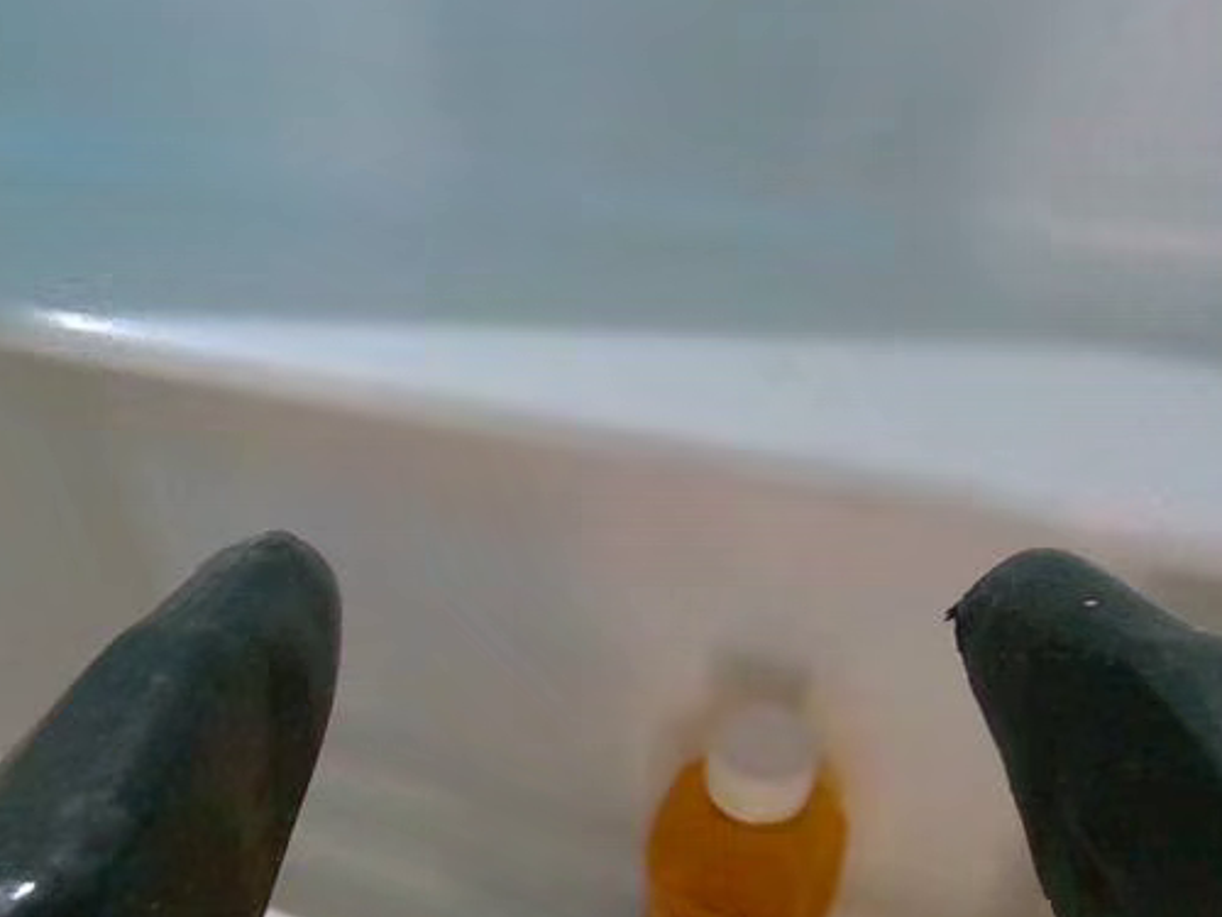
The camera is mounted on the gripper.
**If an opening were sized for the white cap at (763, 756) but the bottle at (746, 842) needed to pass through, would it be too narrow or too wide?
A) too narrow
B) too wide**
A) too narrow

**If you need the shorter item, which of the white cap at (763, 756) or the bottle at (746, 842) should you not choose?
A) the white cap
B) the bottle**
B) the bottle

